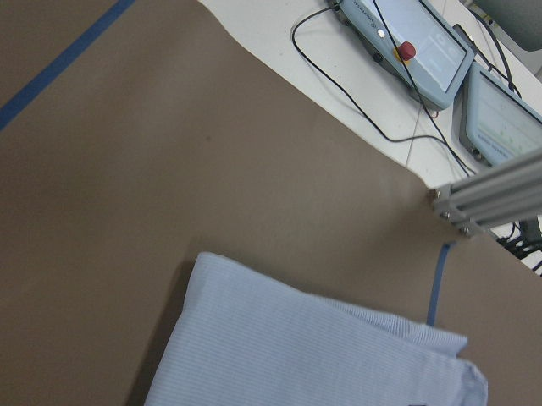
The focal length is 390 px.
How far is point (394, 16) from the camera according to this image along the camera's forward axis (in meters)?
0.687

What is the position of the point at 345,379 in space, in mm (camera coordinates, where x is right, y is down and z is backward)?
(60, 141, -319)

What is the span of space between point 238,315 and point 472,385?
0.249 metres

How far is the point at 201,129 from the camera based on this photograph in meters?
0.331

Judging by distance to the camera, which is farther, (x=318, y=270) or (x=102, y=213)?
(x=318, y=270)

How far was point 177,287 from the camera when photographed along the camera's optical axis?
0.277 meters

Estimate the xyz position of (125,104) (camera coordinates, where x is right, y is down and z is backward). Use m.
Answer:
(-0.112, -0.078, -0.304)

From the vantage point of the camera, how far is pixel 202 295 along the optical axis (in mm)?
284

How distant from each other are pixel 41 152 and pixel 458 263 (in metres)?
0.414

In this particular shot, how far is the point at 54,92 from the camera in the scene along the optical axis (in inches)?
11.01

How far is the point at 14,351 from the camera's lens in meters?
0.219

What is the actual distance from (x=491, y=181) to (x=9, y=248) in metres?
0.403

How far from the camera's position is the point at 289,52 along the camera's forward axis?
573 mm

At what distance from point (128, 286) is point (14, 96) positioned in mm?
150

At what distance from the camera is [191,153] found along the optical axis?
31.9 cm

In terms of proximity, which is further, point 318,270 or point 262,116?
point 262,116

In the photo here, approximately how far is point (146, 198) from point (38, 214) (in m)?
0.069

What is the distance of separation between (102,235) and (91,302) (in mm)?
44

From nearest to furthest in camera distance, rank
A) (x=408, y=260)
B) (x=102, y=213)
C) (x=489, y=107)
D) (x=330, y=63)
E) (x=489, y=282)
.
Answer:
1. (x=102, y=213)
2. (x=408, y=260)
3. (x=489, y=282)
4. (x=330, y=63)
5. (x=489, y=107)

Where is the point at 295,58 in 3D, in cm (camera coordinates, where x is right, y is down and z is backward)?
(3.5, -21.4, -57.6)

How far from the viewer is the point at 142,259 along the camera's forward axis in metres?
0.271

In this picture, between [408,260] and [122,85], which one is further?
[408,260]

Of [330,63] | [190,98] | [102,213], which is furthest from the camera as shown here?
[330,63]
